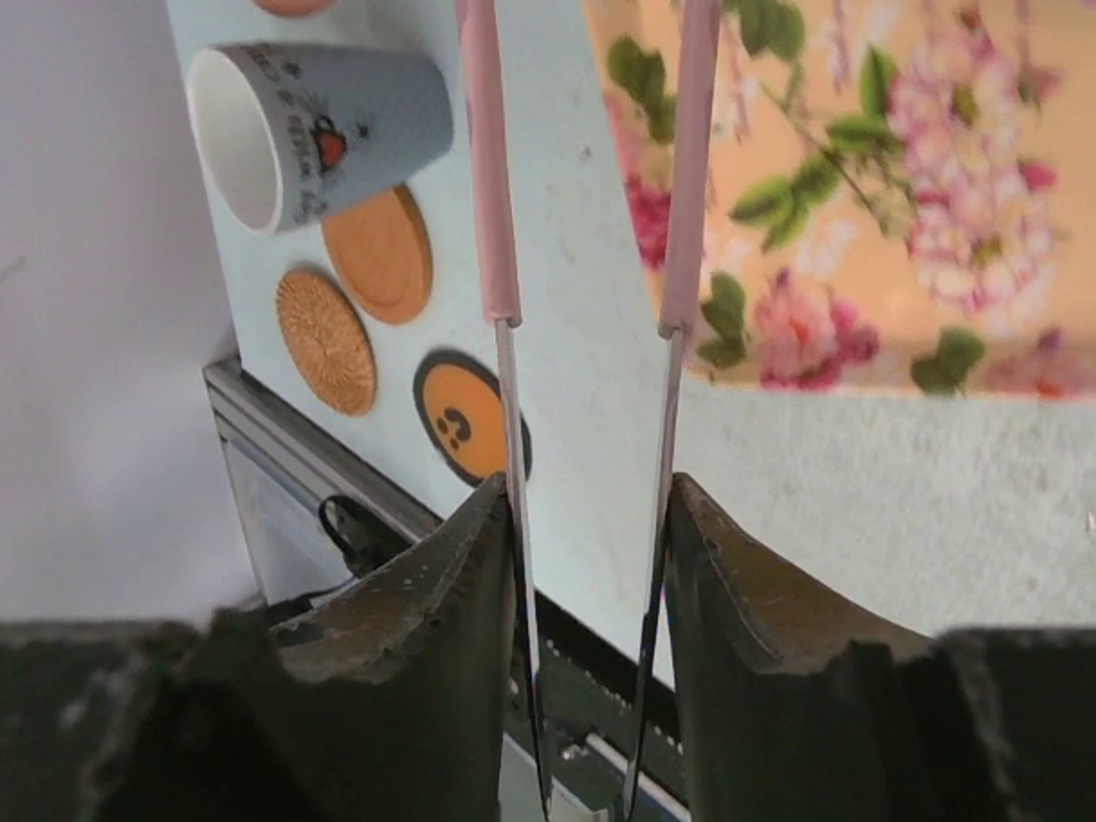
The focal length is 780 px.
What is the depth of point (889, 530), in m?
0.264
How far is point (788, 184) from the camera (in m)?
0.237
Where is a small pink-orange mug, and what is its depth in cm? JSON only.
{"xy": [285, 2], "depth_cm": 27.8}
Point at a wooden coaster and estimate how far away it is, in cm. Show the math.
Pixel: (318, 321)
Opposite edges: (291, 270), (363, 414)
Size in the image = √((363 − 291)² + (414 − 270)²) = 161 px
Physical size ≈ 9.8 cm
Depth = focal length × physical size ÷ size in the image = 780 × 9.8 ÷ 161 = 47.5 cm
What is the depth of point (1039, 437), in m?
0.219
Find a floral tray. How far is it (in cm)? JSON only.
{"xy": [1028, 177], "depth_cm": 19.2}
